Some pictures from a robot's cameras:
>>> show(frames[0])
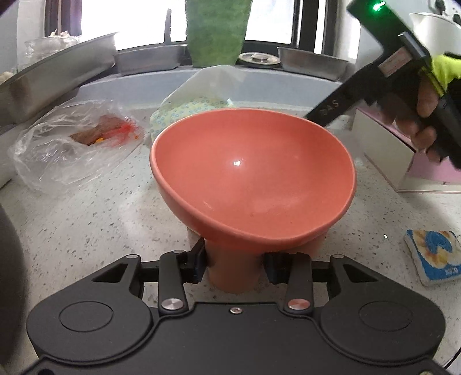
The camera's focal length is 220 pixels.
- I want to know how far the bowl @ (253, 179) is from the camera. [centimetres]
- 18.7 cm or so.
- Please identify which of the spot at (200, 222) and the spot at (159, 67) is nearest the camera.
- The spot at (200, 222) is closest.
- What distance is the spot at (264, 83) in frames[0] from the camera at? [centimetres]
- It's about 33.7 cm away.
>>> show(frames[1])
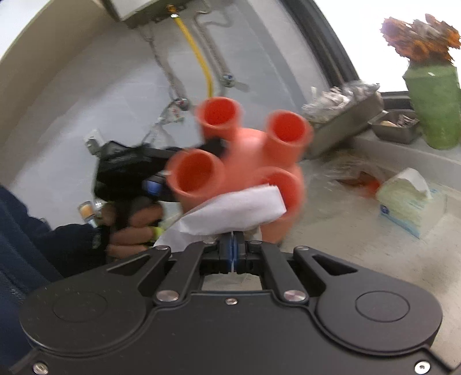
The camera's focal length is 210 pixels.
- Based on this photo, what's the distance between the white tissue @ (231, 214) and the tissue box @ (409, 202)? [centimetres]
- The distance is about 33.3 cm.
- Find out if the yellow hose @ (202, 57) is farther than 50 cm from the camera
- yes
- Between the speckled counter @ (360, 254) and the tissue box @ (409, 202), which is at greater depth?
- The speckled counter.
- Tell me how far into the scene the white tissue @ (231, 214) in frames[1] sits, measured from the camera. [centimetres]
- It's 12.3 cm away.
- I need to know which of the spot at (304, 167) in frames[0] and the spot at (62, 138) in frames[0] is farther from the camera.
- The spot at (62, 138) in frames[0], it's more distant.
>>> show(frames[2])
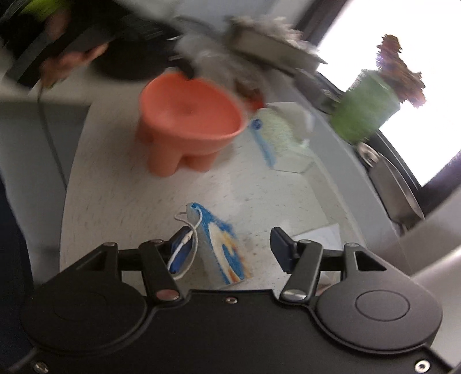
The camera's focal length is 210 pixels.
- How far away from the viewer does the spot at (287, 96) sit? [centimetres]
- I'd estimate 50.5 cm.
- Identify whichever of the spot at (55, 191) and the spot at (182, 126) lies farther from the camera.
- The spot at (182, 126) sits farther back.
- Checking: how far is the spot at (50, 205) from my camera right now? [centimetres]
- Approximately 18.3 cm.
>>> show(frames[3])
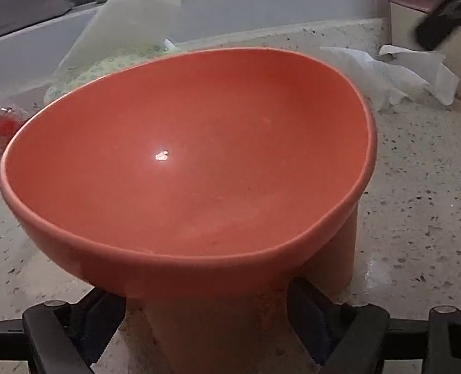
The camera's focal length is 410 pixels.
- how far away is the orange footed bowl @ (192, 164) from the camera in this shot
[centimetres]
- About 17.9 cm.
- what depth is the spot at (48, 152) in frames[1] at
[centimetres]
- That's 76.4 cm.
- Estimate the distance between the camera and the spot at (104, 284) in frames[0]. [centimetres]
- It's about 6.3 cm away.
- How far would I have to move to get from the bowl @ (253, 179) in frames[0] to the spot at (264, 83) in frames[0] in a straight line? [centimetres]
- Best guess: 23.3 cm.
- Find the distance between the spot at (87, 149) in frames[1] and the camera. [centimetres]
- Approximately 78.6 cm.
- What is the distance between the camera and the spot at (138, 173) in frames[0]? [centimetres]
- 25.0 cm.
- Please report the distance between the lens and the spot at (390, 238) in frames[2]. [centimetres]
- Its depth is about 26.8 cm.
